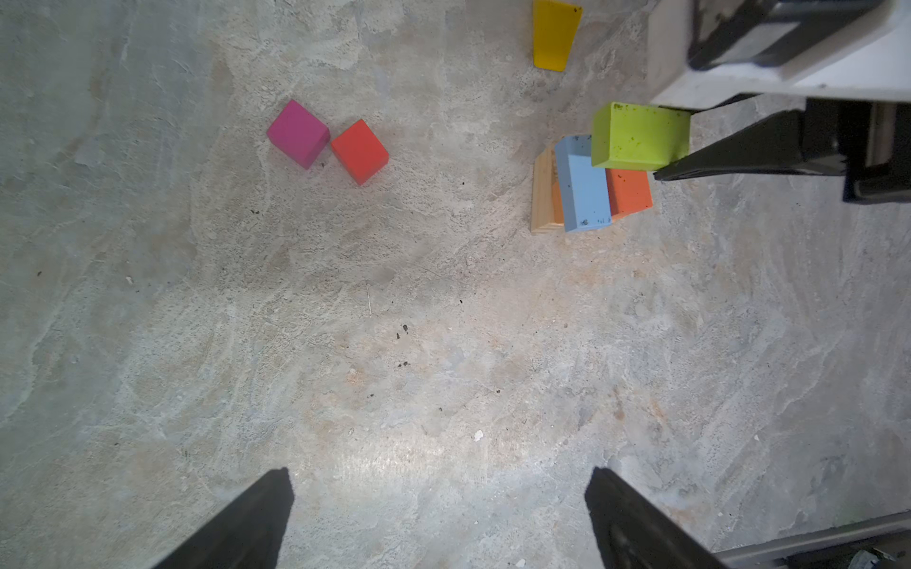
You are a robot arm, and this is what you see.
| the orange block @ [627, 182] observed depth | 0.229 m |
| width of the red block @ [358, 149] in scene | 0.031 m |
| the blue block @ [583, 180] width (real) | 0.033 m |
| farther of the magenta block @ [295, 133] and the printed block @ [640, 137] | the magenta block |
| dist the orange block @ [627, 182] to the blue block @ [583, 180] | 0.036 m |
| the blue block @ [583, 180] range from camera | 0.222 m |
